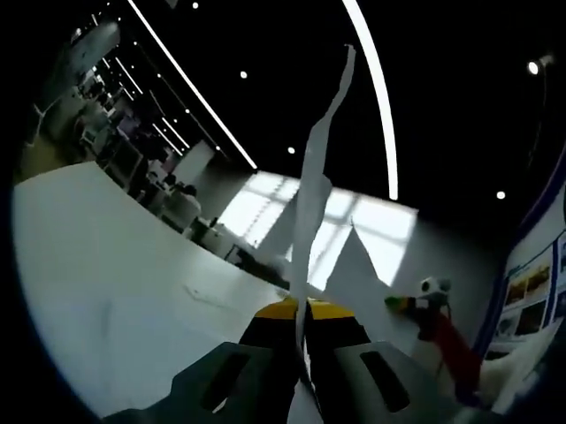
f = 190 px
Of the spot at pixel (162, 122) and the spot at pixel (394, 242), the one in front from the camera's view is the spot at pixel (394, 242).
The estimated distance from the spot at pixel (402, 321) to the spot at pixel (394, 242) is 2.51 meters.
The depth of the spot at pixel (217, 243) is 3.27 meters.
